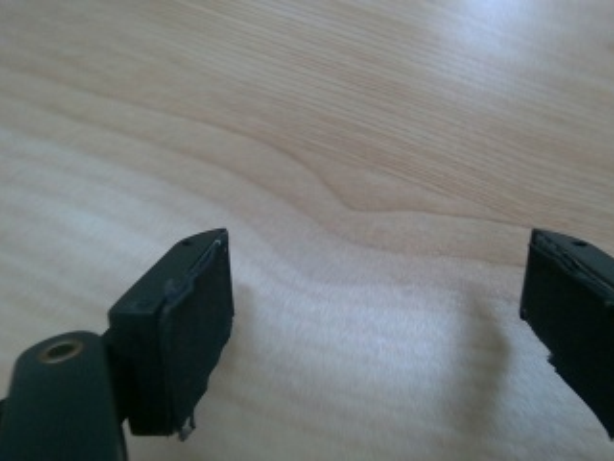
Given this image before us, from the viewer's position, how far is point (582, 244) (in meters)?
0.08

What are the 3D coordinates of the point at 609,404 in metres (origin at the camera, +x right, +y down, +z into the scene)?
(0.050, 0.029, 0.064)

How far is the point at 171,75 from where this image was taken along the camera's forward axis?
148 millimetres

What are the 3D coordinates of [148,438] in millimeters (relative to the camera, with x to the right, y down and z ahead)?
(-31, 41, 85)

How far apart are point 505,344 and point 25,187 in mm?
144

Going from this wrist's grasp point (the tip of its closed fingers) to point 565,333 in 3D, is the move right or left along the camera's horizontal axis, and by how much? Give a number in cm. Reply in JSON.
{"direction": "right", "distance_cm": 3.1}

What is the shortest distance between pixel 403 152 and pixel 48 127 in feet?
0.37

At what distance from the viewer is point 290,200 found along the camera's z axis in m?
0.13

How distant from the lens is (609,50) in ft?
0.50

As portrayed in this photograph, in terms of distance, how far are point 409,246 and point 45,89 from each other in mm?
131

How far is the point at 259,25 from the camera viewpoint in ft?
0.52

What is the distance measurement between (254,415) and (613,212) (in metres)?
0.12

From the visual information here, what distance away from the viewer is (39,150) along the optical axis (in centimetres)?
13.5

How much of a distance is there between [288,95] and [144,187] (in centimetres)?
5.6

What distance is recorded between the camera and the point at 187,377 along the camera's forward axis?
0.07 meters

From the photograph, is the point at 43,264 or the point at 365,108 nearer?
the point at 43,264

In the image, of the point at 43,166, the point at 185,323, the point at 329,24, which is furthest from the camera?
the point at 329,24

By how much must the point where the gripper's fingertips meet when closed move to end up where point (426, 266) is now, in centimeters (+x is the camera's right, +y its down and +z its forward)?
(1.6, 0.4, 0.5)

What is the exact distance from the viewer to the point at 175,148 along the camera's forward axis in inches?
5.30

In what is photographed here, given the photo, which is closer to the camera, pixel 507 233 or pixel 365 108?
pixel 507 233

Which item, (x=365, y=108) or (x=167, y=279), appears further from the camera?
(x=365, y=108)

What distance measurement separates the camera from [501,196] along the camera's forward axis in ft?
0.41

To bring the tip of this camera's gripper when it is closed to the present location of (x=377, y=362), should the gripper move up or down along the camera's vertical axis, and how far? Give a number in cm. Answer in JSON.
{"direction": "down", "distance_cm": 2.7}

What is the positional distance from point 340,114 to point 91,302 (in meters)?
0.09

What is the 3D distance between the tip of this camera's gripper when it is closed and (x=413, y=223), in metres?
0.02

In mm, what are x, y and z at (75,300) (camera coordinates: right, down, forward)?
(-60, 18, 114)

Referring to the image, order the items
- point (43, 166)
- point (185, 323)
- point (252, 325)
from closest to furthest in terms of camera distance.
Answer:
point (185, 323) → point (252, 325) → point (43, 166)
